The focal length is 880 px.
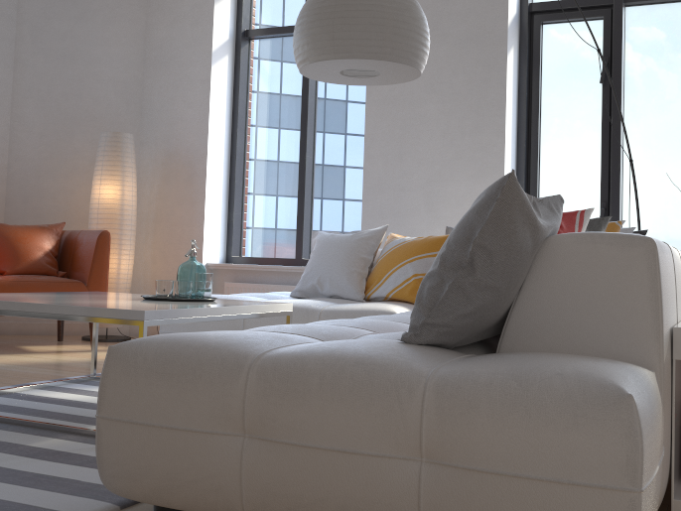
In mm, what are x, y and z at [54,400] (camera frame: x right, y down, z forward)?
(-1195, 604, 3671)

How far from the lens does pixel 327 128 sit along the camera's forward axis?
6826 mm

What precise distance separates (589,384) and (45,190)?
5766mm

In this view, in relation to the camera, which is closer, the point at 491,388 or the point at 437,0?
the point at 491,388

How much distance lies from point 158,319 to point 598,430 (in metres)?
1.72

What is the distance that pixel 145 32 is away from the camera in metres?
6.99

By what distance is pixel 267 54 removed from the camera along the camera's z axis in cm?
706

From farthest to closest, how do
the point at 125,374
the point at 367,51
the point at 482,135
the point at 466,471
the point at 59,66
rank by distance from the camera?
the point at 59,66
the point at 482,135
the point at 367,51
the point at 125,374
the point at 466,471

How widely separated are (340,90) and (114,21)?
1910 millimetres

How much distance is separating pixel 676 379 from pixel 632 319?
267 mm

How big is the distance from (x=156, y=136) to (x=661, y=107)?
3.74 m

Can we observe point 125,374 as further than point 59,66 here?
No

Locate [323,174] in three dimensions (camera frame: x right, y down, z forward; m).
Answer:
(-0.14, -0.63, 6.83)

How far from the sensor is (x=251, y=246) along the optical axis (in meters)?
7.07

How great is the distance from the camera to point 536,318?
2.22 meters

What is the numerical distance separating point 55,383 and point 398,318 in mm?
1746

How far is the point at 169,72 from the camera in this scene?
22.6 feet

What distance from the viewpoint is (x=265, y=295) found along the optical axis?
4.99 m

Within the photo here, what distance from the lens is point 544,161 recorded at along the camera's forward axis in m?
6.15

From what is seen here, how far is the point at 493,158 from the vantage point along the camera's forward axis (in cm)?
582

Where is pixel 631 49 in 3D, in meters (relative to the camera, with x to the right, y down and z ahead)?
(1.96, -1.39, 5.93)

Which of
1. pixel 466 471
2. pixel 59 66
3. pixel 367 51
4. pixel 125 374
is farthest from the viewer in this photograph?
pixel 59 66

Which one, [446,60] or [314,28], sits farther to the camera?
[446,60]
